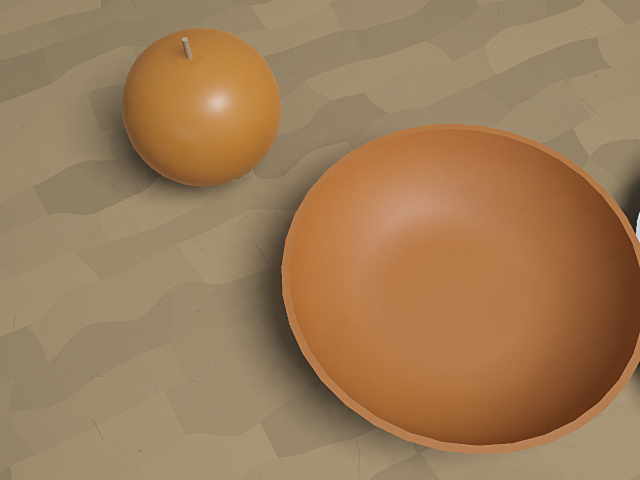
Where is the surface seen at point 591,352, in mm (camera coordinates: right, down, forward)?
(106, 44, 282)

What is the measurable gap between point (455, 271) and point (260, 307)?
0.09 meters

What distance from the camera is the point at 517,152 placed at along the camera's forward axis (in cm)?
31.5

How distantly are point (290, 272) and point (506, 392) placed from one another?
0.10m

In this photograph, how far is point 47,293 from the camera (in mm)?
319

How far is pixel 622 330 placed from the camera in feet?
0.91

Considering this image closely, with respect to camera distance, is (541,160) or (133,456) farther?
(541,160)

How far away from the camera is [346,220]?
0.32 metres

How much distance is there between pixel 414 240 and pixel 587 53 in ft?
0.49

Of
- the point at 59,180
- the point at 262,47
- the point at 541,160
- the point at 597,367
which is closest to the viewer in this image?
the point at 597,367

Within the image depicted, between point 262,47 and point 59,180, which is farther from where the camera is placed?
point 262,47

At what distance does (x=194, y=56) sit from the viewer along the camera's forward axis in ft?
0.98

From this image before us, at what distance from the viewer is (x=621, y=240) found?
291 mm

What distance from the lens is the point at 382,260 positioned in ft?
1.04

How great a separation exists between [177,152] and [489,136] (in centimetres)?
13.4

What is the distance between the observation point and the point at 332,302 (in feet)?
0.99

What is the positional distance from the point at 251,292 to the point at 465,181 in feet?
0.35

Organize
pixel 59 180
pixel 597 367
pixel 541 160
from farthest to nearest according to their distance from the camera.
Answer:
pixel 59 180 → pixel 541 160 → pixel 597 367

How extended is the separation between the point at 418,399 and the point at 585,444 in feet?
0.22

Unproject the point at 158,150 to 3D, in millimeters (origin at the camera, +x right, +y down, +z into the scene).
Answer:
(-68, -38, 303)

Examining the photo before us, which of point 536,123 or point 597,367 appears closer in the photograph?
point 597,367

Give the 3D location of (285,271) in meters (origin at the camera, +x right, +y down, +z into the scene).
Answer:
(-0.014, 0.012, 0.284)

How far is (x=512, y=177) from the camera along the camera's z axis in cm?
32.0
